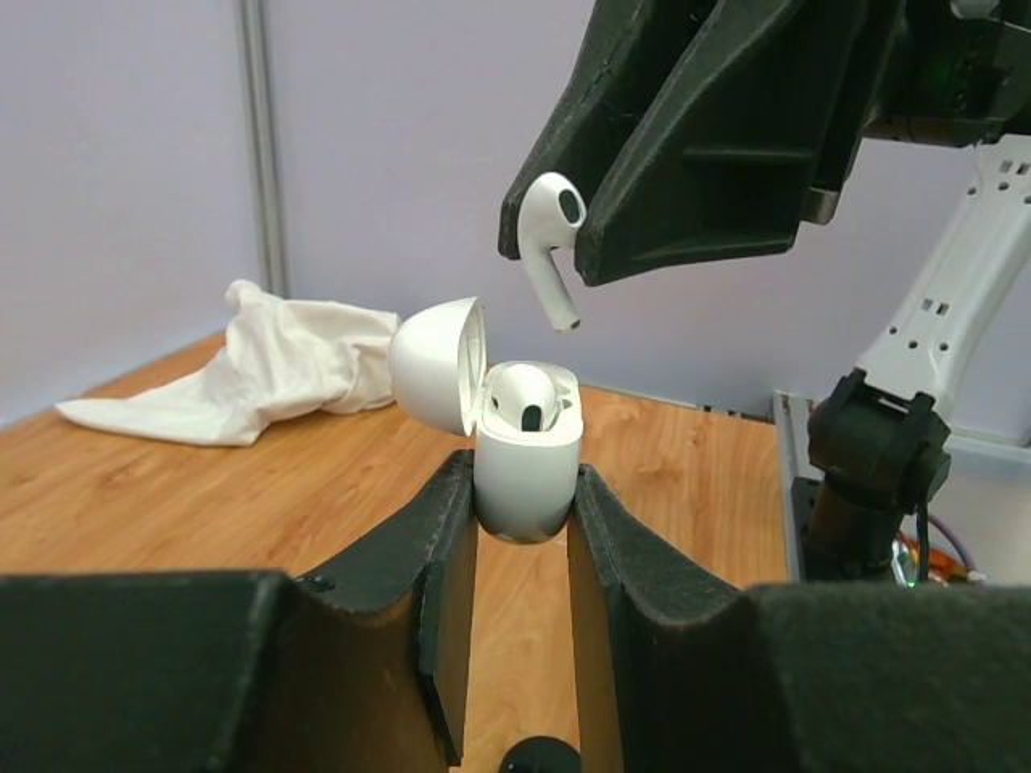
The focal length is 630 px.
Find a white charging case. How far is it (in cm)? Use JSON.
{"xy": [524, 471], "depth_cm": 11.1}
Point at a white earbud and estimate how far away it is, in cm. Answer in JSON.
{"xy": [553, 210], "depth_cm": 12.3}
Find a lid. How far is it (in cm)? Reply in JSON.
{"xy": [438, 350], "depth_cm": 11.6}
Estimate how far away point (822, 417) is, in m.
0.462
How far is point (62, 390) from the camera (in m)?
0.664
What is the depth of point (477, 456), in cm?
11.8
